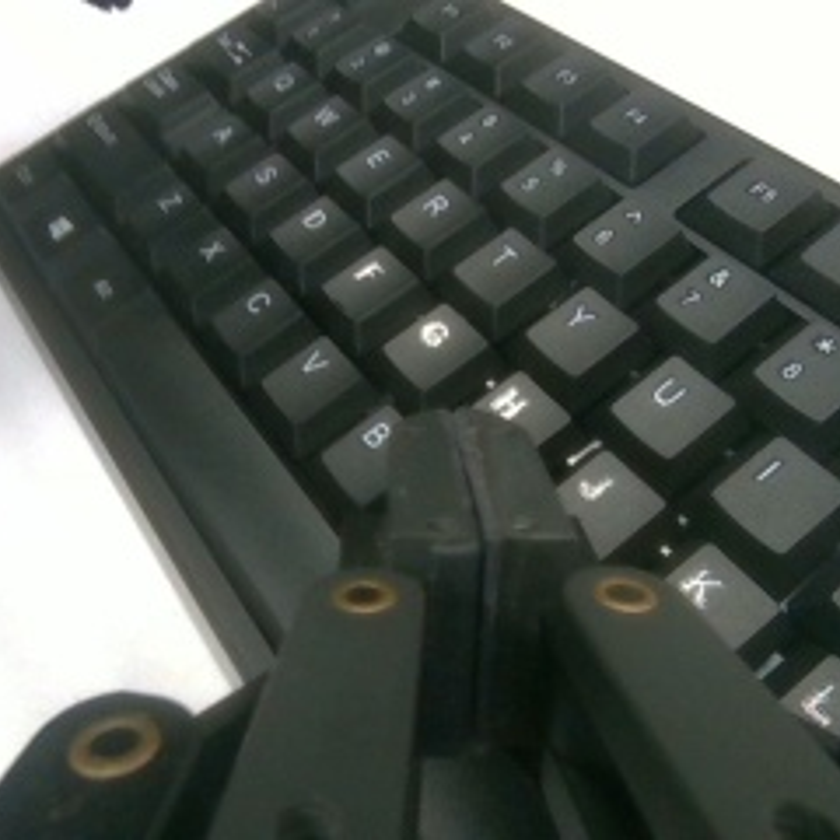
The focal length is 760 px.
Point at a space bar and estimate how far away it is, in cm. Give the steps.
Position in the image: (264, 530)
Opposite edges: (175, 494), (260, 437)
Apparent size = √((260 - 175)² + (494 - 437)²) = 102 px
True size ≈ 1.7 cm
Depth = focal length × true size / apparent size = 760 × 1.7 / 102 = 12.7 cm
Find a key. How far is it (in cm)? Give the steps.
Position in the image: (610, 498)
Opposite edges: (585, 464), (640, 545)
Apparent size = √((640 - 585)² + (545 - 464)²) = 98 px
True size ≈ 1.4 cm
Depth = focal length × true size / apparent size = 760 × 1.4 / 98 = 10.9 cm
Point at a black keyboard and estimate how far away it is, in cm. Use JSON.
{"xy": [386, 218], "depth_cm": 14.5}
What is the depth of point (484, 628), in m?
0.07
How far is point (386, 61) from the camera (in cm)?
16.8
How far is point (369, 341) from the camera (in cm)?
13.2
